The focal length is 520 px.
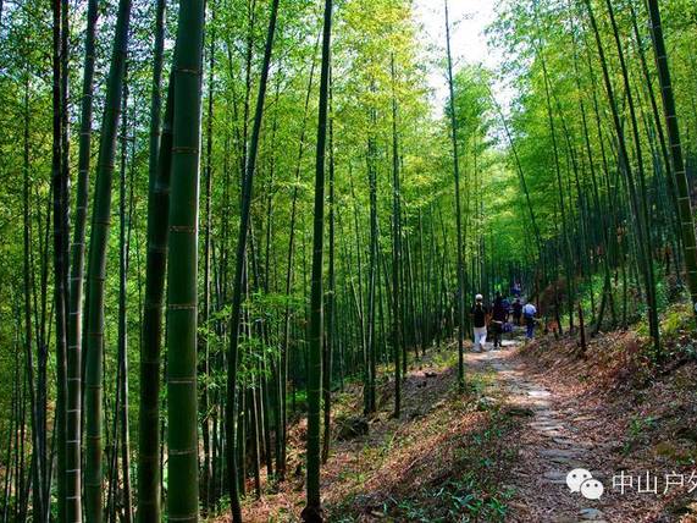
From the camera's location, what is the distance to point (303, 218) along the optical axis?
10.3 metres

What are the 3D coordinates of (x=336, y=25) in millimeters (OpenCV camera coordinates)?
(-167, -3223, 7140)

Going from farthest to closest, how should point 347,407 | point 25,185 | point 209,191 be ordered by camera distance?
point 347,407 → point 209,191 → point 25,185

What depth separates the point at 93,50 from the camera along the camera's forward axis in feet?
10.4

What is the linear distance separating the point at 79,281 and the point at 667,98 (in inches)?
155

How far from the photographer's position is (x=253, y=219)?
26.9ft

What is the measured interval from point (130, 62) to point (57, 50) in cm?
53

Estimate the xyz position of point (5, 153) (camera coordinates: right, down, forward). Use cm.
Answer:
(-344, -108, 521)

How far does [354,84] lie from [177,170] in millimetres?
6548

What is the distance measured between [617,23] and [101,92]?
19.5 ft

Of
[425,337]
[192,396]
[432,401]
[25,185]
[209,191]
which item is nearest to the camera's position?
[192,396]

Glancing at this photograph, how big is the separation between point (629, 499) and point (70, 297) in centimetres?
415

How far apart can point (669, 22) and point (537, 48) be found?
262 cm

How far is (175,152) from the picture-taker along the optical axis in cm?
167

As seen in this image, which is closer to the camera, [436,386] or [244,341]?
[244,341]

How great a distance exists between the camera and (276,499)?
24.8 feet

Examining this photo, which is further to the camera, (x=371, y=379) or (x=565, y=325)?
(x=565, y=325)

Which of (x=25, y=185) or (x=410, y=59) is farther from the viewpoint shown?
(x=410, y=59)

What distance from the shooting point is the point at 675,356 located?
6.26 metres

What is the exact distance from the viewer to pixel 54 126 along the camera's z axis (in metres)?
3.76

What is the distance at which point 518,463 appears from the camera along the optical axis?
4739 millimetres

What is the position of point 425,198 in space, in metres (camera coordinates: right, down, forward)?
(1.86, -1.52, 12.66)

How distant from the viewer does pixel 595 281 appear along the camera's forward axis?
49.4 ft
